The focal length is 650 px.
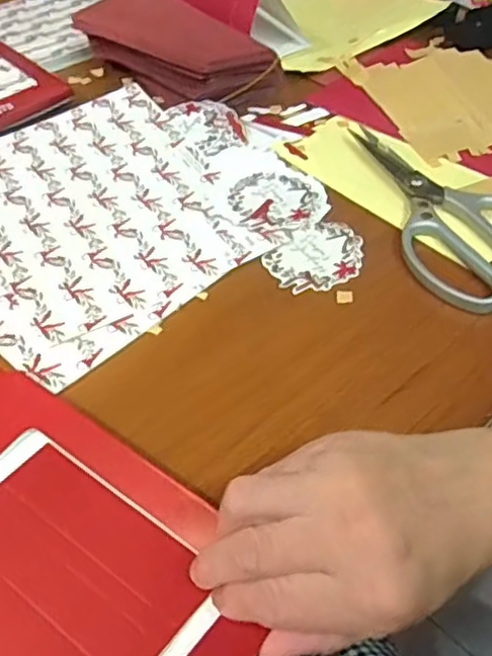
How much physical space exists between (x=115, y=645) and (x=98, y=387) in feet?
0.463

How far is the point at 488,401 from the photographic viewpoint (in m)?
0.354

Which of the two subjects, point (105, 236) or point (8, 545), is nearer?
point (8, 545)

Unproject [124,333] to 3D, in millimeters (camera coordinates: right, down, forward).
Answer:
(-72, 3, 412)

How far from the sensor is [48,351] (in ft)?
1.330

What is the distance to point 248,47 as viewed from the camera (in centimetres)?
58.6

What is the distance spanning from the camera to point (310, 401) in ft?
1.212

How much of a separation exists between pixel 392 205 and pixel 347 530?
294 millimetres

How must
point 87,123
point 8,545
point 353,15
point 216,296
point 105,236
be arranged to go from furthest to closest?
point 353,15 > point 87,123 > point 105,236 > point 216,296 > point 8,545

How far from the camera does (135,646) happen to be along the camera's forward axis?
291mm

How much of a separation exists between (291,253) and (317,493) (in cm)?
22.5

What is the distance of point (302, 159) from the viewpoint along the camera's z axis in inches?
20.73

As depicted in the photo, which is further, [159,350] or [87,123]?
[87,123]

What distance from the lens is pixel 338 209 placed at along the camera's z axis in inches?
19.02

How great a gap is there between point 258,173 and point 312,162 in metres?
0.051

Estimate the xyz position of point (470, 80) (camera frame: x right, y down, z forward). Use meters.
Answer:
(0.208, -0.230, 0.566)

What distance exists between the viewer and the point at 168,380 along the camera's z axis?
1.288ft

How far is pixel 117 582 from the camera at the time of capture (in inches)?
12.31

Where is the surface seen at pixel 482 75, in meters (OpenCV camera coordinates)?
(0.220, -0.236, 0.566)

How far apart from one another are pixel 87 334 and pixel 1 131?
10.31 inches

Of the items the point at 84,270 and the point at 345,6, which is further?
the point at 345,6

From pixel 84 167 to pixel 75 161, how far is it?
0.012 metres

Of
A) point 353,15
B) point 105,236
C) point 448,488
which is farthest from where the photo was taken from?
point 353,15
